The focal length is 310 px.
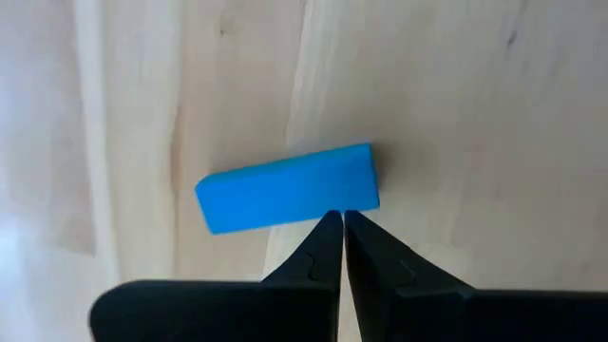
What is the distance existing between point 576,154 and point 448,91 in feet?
0.18

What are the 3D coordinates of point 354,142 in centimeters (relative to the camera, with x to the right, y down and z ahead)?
(1.9, -1.3, 12.5)

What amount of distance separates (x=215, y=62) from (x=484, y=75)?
10.2cm

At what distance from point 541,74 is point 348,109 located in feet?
0.23

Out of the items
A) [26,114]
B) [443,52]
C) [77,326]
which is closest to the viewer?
[443,52]

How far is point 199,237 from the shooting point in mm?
150

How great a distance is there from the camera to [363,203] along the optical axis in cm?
11.7

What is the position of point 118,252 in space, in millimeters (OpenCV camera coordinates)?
(-99, 41, 160)

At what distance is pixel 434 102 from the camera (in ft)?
0.38

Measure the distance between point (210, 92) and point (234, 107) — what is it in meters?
0.01

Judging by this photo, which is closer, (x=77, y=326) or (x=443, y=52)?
(x=443, y=52)

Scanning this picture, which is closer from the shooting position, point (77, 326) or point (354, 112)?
point (354, 112)

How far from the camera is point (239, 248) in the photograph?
0.15 metres

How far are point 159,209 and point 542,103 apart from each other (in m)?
0.17

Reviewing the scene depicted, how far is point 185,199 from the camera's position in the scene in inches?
5.68

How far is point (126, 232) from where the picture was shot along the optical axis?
0.15 metres

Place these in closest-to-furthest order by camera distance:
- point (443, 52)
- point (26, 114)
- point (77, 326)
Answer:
point (443, 52) < point (26, 114) < point (77, 326)

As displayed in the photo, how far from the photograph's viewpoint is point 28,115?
0.14m

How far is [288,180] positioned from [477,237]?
0.09 m

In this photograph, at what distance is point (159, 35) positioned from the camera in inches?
4.73

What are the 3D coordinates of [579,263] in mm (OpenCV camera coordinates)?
(117, 38, 131)

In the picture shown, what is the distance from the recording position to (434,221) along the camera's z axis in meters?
0.13

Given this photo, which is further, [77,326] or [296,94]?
[77,326]
